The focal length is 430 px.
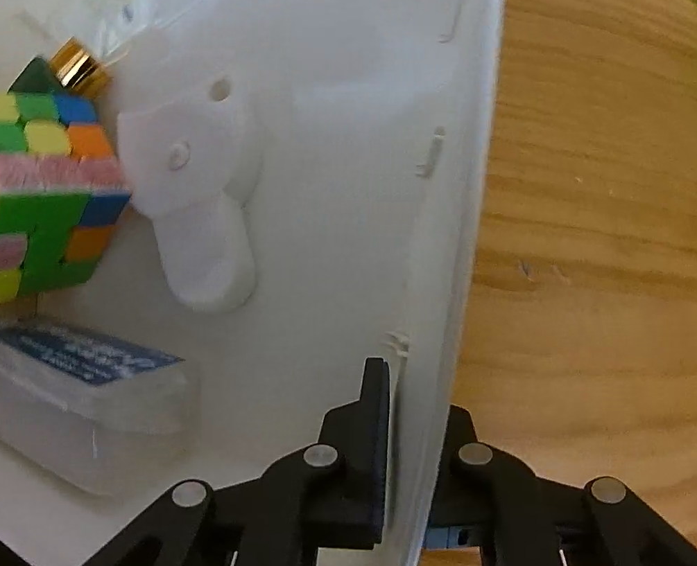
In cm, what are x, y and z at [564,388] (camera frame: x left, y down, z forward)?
(-8.5, 4.4, 15.2)

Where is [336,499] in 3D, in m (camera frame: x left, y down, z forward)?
(0.003, 0.042, 0.076)

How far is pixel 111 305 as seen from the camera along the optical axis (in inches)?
6.95

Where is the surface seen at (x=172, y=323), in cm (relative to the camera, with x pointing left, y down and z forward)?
(7.5, 1.8, 17.2)

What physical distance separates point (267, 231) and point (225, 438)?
0.087m

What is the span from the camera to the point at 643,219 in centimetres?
15.1

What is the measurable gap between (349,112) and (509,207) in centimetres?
7.7

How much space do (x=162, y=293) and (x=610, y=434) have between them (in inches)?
7.82

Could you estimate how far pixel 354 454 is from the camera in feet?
0.286

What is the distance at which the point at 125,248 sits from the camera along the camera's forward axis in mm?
176

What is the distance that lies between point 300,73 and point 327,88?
0.052 feet

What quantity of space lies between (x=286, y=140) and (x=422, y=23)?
0.080 metres

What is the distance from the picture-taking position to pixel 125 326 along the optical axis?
6.89 inches

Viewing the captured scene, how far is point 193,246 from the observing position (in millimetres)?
159

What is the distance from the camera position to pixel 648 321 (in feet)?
0.487

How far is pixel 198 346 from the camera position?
0.170 meters

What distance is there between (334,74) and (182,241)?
96 mm

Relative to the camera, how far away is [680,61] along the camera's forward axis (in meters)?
0.151
